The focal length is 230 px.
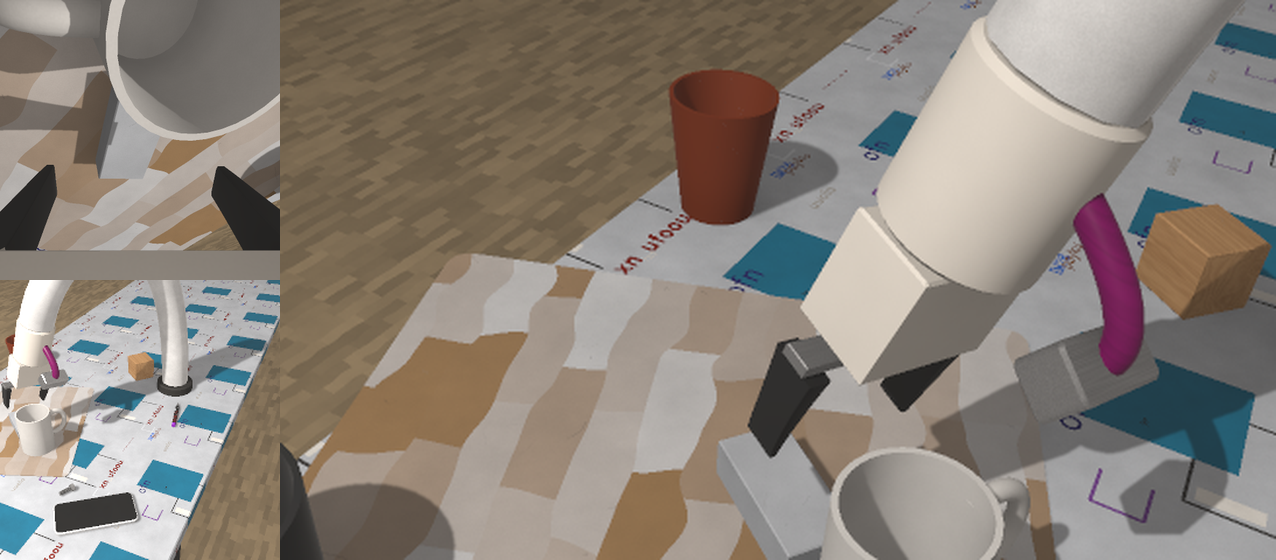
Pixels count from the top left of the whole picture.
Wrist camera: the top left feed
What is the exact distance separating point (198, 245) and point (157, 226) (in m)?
2.128

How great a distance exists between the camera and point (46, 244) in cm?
24.7

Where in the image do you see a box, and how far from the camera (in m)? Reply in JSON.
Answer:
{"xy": [123, 144], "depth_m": 0.159}

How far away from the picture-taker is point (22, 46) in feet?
0.410

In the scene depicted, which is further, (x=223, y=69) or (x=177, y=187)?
(x=177, y=187)

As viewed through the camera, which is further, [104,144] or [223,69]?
[104,144]

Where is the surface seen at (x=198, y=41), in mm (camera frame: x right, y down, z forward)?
(32, -54, 128)

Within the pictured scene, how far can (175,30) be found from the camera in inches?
5.52

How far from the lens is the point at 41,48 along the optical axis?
128mm

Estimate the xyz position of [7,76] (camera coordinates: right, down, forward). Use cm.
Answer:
(-8.0, -3.8, 13.2)

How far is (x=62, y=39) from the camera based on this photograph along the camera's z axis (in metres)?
0.129

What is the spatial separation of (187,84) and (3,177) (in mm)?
158

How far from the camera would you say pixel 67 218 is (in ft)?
0.750

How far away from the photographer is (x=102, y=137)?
170 millimetres

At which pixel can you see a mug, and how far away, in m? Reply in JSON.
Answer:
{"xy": [181, 54], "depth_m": 0.134}

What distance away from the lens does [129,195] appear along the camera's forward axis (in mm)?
231

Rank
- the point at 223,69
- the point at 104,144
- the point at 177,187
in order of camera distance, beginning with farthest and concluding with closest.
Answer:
the point at 177,187
the point at 104,144
the point at 223,69

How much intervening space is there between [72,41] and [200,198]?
0.699ft

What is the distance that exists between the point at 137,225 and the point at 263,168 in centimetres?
15.5
